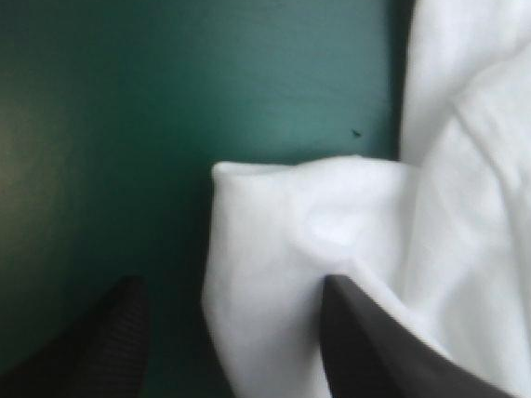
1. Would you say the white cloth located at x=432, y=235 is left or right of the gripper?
Right
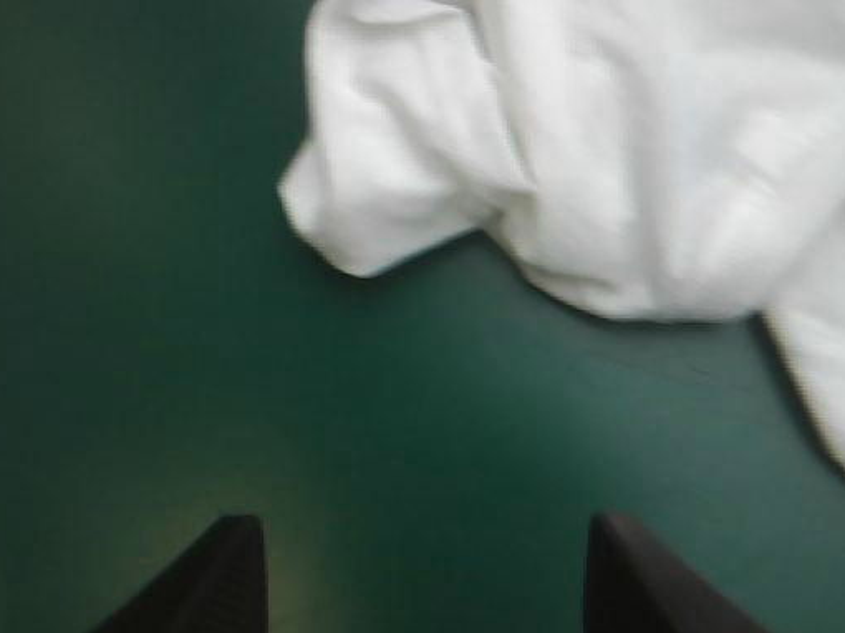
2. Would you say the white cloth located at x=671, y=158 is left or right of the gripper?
Right
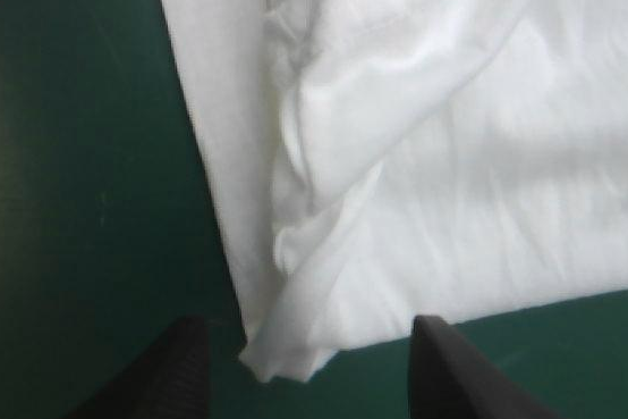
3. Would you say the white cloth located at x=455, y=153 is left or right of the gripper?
Right
